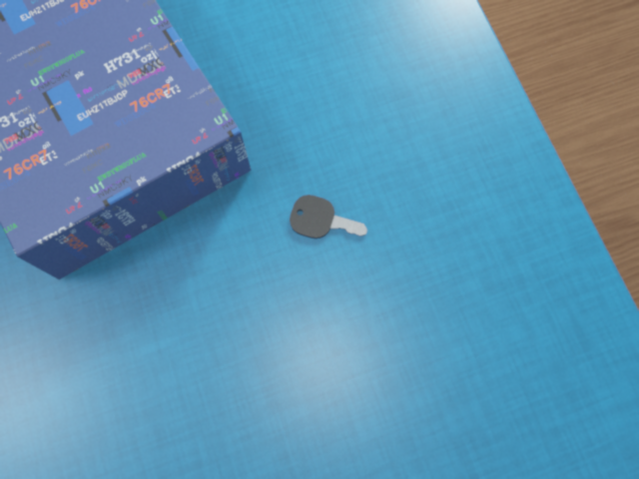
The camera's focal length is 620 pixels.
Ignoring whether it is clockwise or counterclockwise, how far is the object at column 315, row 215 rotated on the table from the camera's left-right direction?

Around 17 deg.

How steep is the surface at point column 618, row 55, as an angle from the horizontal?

Around 0 deg.

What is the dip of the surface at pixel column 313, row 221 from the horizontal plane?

Around 0 deg.

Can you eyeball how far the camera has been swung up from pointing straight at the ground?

Around 17 deg.

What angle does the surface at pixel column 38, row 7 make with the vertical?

Around 90 deg.

